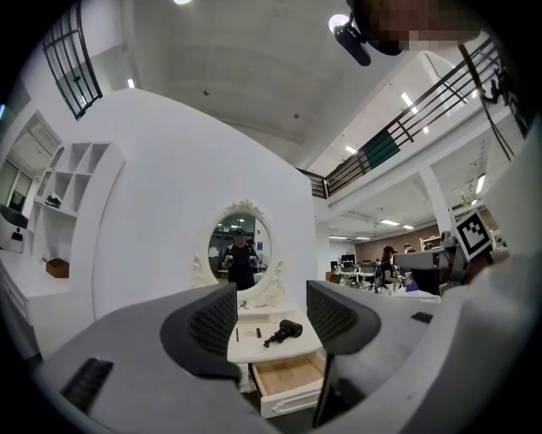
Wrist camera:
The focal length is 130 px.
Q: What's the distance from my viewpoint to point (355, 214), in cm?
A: 392.1
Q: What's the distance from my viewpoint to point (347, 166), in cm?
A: 316.0
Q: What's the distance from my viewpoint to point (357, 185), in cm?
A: 256.1
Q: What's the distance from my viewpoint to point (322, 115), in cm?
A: 368.9
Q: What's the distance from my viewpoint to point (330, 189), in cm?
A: 374.2
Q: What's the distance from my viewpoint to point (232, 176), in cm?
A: 103.5
